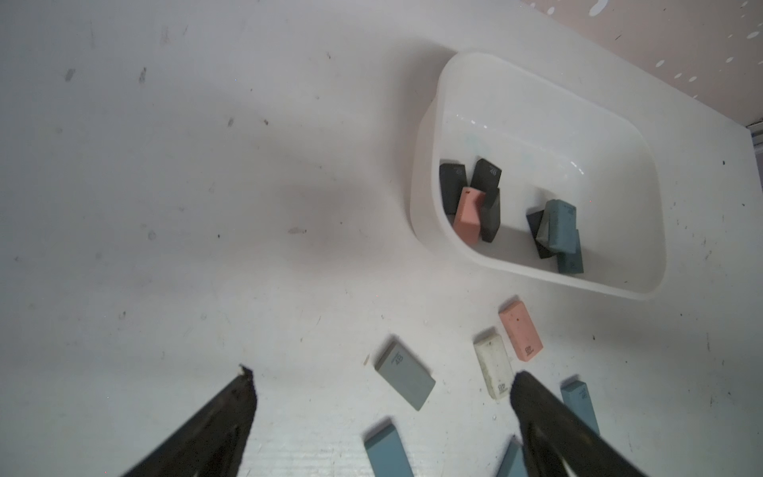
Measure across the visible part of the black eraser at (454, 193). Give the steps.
Physical span ≈ 4.2 cm
Edge pixels: (451, 163), (456, 210)
Apparent span = √((456 − 451)² + (210 − 163)²) = 47 px
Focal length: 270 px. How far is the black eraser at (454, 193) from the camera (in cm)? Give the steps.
Depth = focal length × physical span ÷ apparent span = 270 × 4.2 ÷ 47 = 24.1 cm
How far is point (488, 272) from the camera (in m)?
0.256
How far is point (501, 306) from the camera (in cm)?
25.4
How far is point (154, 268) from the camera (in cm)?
17.5
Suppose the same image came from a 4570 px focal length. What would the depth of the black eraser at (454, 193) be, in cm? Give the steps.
Depth = focal length × physical span ÷ apparent span = 4570 × 4.2 ÷ 47 = 408.4 cm
